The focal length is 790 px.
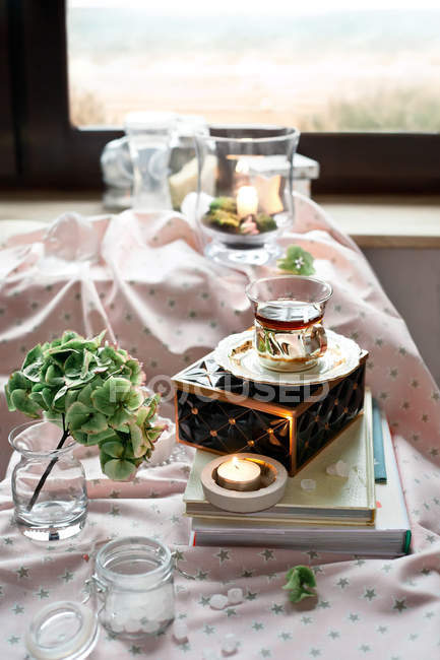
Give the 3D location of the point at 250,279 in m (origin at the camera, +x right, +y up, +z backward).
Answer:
(0.05, 0.08, -1.32)

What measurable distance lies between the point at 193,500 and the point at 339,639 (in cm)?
22

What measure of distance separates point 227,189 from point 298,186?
0.89ft

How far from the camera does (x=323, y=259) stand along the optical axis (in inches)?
56.2

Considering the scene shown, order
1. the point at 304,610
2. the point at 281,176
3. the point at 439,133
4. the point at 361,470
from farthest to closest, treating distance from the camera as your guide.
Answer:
1. the point at 439,133
2. the point at 281,176
3. the point at 361,470
4. the point at 304,610

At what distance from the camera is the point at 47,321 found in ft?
4.21

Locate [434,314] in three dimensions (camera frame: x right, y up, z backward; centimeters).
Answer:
(44, 3, -163)

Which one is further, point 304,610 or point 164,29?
point 164,29

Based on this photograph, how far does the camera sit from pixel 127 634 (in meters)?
0.75

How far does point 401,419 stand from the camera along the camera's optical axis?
1.20m

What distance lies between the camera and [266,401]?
93cm

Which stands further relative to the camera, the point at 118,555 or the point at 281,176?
the point at 281,176

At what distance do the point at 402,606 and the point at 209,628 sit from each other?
20cm

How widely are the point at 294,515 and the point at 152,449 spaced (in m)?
0.17

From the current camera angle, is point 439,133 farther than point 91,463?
Yes

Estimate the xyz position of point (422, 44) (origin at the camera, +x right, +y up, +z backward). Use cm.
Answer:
(46, 65, -182)

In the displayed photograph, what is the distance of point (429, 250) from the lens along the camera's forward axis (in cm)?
159

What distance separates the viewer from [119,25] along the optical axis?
1.84 m

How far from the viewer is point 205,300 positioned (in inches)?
51.1

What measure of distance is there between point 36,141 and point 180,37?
417 mm

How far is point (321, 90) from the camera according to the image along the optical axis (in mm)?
1858

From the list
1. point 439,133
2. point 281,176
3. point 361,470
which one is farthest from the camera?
point 439,133

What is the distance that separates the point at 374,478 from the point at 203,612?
270mm
